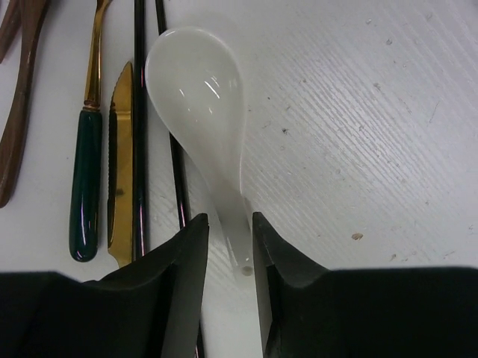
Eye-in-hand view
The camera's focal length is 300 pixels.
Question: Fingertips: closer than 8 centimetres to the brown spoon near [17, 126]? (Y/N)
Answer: N

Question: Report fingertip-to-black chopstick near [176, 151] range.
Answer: 4.4 centimetres

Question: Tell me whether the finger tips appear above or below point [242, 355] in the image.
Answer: Above

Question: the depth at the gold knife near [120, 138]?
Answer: 15.0 centimetres

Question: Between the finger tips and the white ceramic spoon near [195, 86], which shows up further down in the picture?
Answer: The finger tips

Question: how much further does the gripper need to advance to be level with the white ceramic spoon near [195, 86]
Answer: 4.5 centimetres

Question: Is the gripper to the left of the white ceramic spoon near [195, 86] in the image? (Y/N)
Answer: N

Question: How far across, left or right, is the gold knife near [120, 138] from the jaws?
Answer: Left 5.6 centimetres

